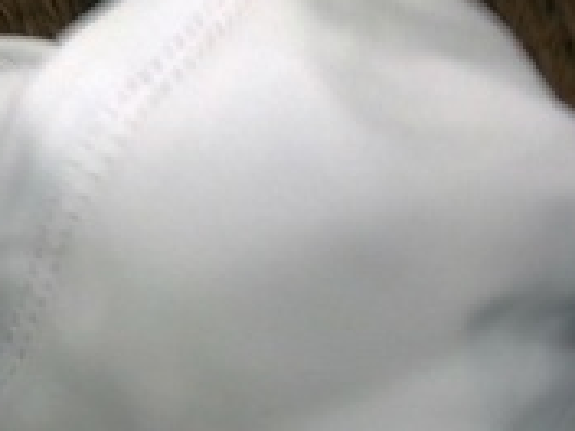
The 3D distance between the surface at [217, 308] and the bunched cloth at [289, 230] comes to 0.5 inches.
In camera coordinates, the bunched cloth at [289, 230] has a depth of 3.3 inches.
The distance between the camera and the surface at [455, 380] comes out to 3.6 inches.
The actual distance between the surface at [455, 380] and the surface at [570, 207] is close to 1.0 inches.
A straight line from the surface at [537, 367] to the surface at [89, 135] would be 2.5 inches long.
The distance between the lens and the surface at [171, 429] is 3.5 inches.
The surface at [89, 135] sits 3.4 inches from the camera.
